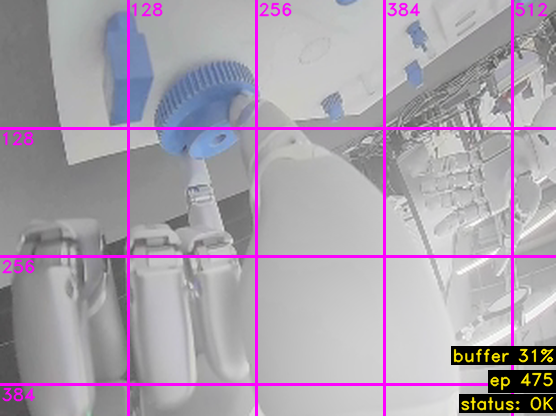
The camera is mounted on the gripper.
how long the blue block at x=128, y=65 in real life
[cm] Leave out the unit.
3.2
